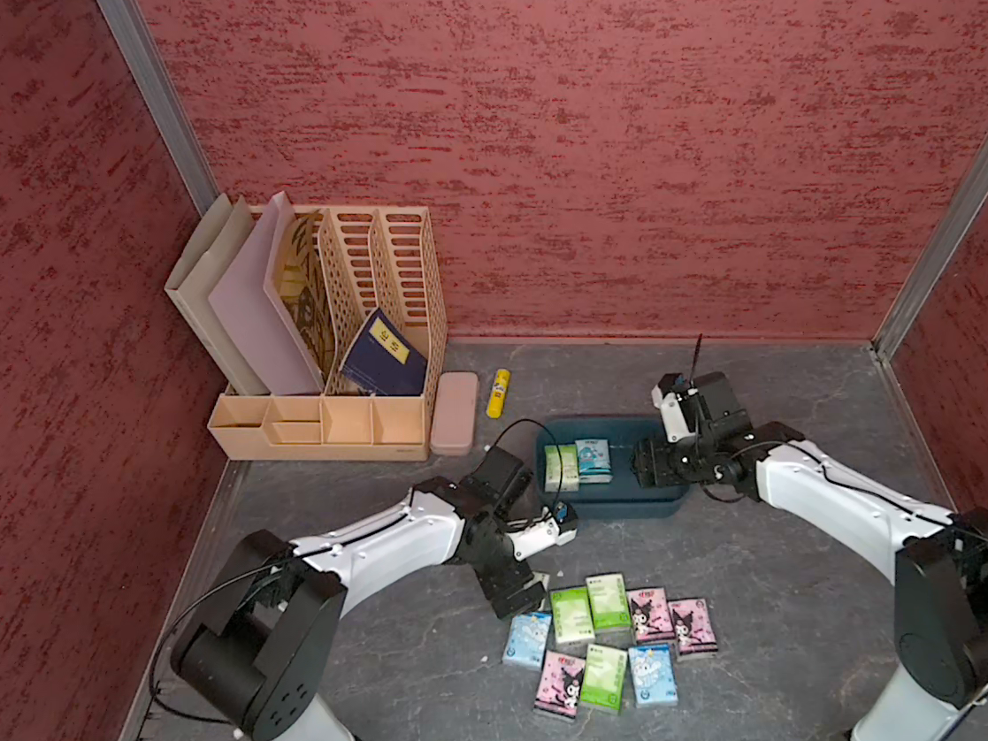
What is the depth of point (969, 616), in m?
0.474
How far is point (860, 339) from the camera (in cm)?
125.1
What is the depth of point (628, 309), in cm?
122.1
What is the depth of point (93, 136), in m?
0.784
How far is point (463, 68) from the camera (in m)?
0.872
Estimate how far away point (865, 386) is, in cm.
119.8
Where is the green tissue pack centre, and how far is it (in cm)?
(608, 594), 88.6 cm
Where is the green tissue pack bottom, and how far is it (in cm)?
(604, 674), 82.2 cm
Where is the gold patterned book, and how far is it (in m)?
(304, 288), 1.031 m
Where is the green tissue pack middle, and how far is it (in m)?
(572, 618), 0.868 m
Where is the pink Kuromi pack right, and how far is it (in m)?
(692, 620), 0.868 m
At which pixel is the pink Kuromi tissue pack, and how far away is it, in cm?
(652, 621), 86.8 cm
